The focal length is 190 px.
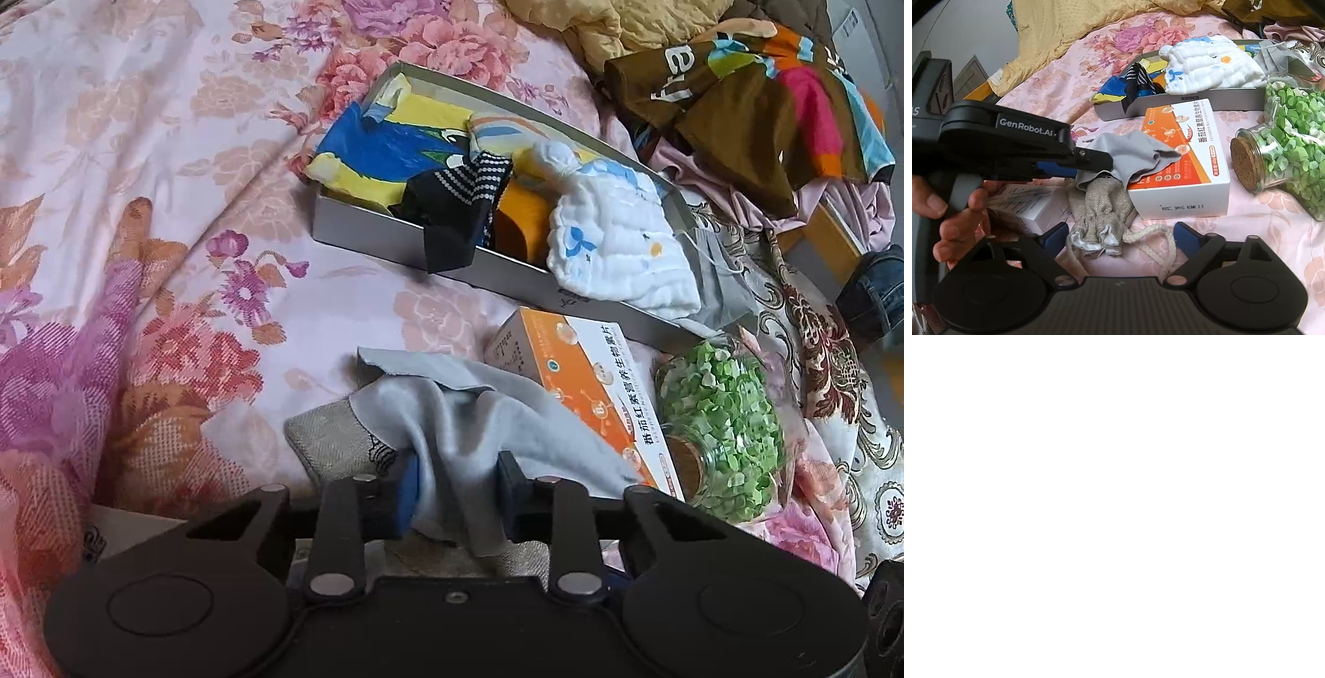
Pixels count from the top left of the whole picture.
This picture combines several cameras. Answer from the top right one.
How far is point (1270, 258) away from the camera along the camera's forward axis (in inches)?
2.36

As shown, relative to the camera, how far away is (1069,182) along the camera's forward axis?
0.20 meters

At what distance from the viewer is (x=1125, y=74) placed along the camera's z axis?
370mm

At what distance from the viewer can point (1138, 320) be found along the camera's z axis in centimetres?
4.0

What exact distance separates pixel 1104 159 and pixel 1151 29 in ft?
1.72

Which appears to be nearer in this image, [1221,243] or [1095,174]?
[1221,243]

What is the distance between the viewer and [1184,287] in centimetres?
5.4

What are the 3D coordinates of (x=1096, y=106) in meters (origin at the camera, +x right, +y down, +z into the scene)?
(-0.041, -0.123, 0.303)

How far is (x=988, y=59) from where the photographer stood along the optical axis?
977 millimetres

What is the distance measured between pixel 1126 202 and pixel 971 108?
128mm

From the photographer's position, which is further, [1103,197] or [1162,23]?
[1162,23]

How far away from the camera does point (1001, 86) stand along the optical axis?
55.1 centimetres

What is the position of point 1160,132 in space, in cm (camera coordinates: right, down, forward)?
(3.7, -4.4, 17.4)

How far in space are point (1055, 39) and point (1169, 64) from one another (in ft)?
2.13

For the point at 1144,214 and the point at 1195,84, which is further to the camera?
the point at 1195,84

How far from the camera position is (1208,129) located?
152mm

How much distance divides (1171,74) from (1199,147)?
5.04 inches

